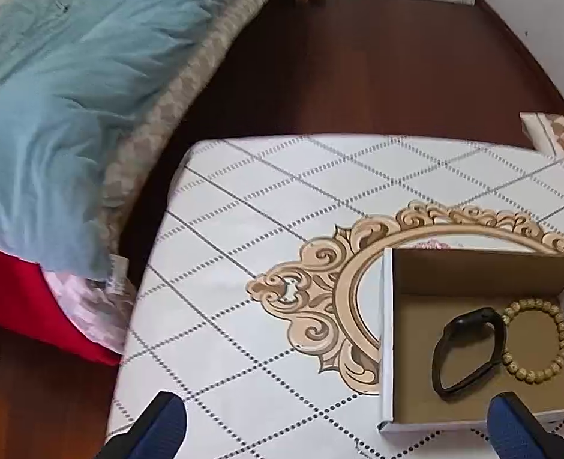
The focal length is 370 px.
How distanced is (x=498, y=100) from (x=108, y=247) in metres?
1.370

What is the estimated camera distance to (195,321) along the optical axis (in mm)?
317

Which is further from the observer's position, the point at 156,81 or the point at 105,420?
the point at 105,420

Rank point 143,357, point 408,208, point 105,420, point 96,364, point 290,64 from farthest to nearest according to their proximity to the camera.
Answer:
1. point 290,64
2. point 96,364
3. point 105,420
4. point 408,208
5. point 143,357

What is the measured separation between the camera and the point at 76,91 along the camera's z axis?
15.30 inches

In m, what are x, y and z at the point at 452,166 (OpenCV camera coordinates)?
(0.188, -0.077, 0.380)

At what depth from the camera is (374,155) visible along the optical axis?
1.325 feet

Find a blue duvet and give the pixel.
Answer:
(49, 77)

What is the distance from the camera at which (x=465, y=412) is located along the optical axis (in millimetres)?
228

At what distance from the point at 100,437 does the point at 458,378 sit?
2.683 feet

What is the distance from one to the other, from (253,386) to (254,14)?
1022 millimetres

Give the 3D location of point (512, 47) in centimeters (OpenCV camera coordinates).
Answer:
(108.3, -96.6, 141.3)

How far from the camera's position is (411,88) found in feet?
4.106

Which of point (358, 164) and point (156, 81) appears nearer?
point (358, 164)

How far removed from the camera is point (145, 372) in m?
0.295

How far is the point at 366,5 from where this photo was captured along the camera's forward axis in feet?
6.098

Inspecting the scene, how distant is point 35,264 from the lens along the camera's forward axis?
1.301 ft

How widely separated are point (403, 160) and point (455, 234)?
0.361 ft
